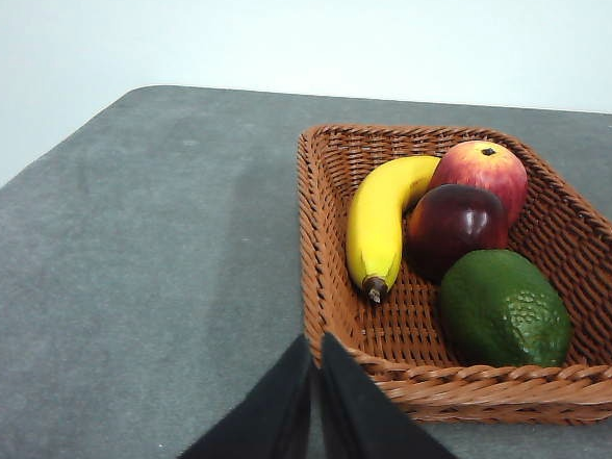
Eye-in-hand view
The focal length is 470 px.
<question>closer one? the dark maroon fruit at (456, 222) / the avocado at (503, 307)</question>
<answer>Closer: the avocado</answer>
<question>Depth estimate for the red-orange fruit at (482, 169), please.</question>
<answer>Close to 33.0 centimetres.</answer>
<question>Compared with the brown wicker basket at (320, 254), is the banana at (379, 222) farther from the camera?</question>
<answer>Yes</answer>
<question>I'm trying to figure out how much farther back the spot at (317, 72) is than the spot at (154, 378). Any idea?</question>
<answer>43.4 centimetres farther.</answer>
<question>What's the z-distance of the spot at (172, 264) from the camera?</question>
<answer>Its depth is about 33.9 centimetres.</answer>
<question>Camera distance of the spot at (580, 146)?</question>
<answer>Roughly 57.5 centimetres.</answer>
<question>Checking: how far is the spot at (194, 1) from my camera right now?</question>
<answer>Approximately 64.5 centimetres.</answer>
